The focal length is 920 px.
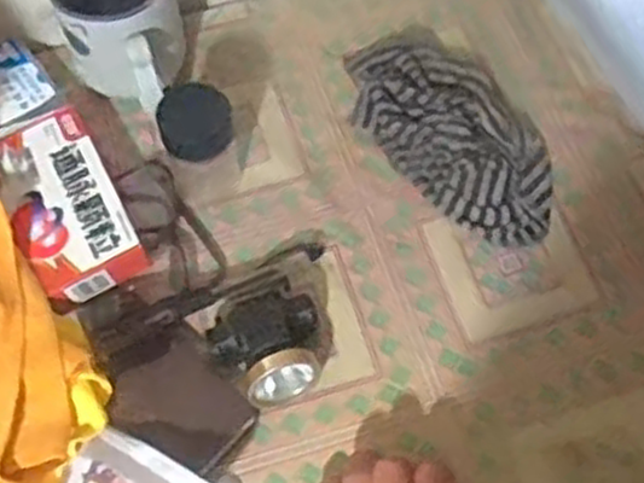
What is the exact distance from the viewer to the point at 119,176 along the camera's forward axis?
67.5 centimetres

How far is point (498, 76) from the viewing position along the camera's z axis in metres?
0.704

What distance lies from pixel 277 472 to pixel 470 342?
0.152 m

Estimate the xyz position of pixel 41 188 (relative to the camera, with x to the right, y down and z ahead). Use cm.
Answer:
(-19.1, -3.6, 63.0)

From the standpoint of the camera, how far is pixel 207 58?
2.380 ft

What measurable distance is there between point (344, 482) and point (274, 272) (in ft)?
0.510

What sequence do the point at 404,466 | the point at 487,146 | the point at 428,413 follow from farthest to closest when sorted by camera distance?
the point at 487,146 → the point at 428,413 → the point at 404,466

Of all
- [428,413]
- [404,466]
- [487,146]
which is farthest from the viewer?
[487,146]

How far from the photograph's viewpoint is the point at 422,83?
0.688 m

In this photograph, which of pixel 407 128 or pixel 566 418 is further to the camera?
pixel 407 128

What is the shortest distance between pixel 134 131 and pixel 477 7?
28.9cm

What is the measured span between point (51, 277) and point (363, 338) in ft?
0.678

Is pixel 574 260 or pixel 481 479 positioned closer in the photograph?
pixel 481 479

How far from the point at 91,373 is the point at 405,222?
0.778ft

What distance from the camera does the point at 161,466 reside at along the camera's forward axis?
531 millimetres

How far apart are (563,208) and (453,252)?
0.087m

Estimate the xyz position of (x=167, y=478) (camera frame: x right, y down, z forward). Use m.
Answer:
(-0.088, 0.135, 0.524)

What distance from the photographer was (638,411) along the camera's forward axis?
22.66 inches

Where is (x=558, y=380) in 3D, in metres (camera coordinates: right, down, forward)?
(0.152, 0.089, 0.587)

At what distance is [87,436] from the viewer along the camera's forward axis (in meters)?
0.552

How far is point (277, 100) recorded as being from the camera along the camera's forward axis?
0.701 metres

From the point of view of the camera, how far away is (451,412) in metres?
0.584

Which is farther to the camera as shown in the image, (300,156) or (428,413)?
(300,156)
